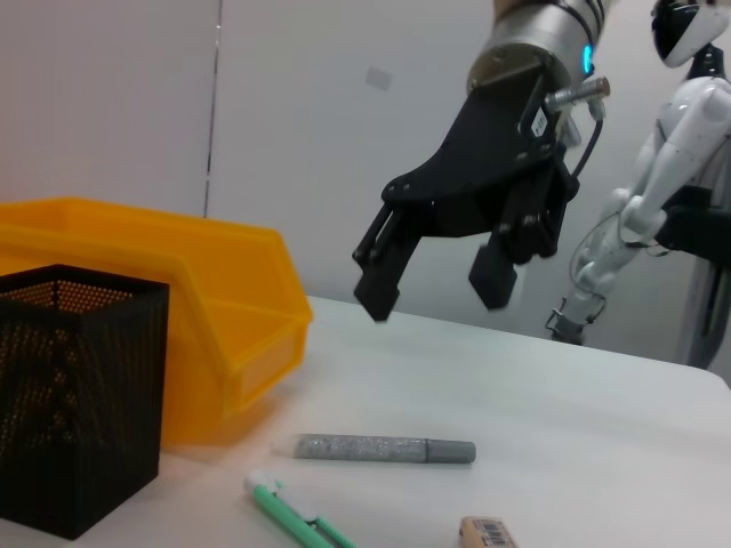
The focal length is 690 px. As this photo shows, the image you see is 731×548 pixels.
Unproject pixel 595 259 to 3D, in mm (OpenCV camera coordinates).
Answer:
(642, -49, 1887)

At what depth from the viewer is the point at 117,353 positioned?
33.3 centimetres

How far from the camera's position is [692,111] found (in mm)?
1725

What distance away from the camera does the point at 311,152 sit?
83.9 centimetres

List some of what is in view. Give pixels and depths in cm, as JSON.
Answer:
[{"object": "glue stick", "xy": [383, 449], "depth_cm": 43.9}, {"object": "pen holder", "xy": [74, 400], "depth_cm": 31.3}]

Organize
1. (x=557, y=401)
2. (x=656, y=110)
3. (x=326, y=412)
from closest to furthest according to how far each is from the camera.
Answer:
(x=326, y=412) < (x=557, y=401) < (x=656, y=110)

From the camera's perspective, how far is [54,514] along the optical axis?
0.328 metres

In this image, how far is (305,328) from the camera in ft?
1.688

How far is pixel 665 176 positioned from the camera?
1.758 m

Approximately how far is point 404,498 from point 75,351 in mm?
200

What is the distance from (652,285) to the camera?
96.66 inches

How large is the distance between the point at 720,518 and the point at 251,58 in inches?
26.32

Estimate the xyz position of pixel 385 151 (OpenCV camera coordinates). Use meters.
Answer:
(0.033, -0.150, 0.825)

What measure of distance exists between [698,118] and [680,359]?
0.736 m

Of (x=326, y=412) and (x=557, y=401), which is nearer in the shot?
(x=326, y=412)

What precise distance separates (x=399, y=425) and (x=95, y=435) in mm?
230

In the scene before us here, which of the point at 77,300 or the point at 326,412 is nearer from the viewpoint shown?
the point at 77,300

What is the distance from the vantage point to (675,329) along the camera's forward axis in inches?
97.25
